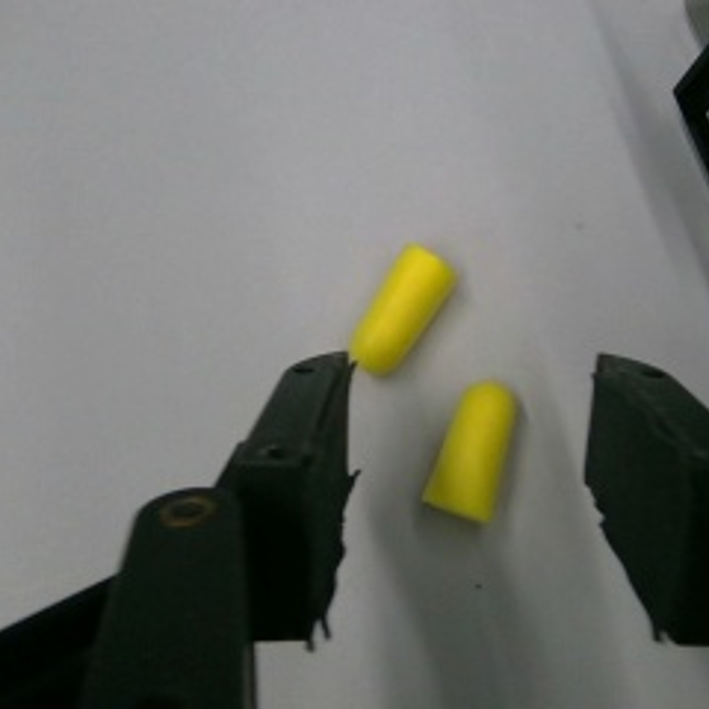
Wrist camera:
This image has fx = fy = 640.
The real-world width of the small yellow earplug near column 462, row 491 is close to 0.4 inches.
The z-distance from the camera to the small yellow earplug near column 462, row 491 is 4.3 inches.
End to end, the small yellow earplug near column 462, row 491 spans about 0.9 inches.
